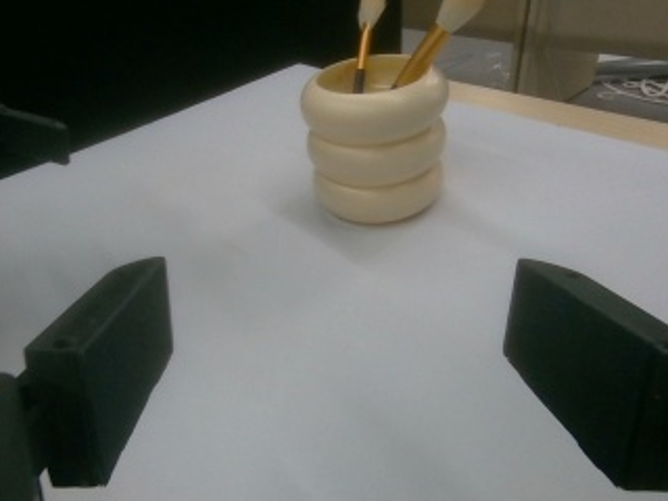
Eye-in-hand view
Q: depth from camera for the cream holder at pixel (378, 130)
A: Looks like 29.1 centimetres.
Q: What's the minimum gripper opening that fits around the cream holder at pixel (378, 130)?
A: I'd put it at 9.7 centimetres.
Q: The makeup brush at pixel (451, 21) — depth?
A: Maybe 28.4 centimetres.
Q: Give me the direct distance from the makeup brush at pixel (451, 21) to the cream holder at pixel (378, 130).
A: Close to 8.1 centimetres.
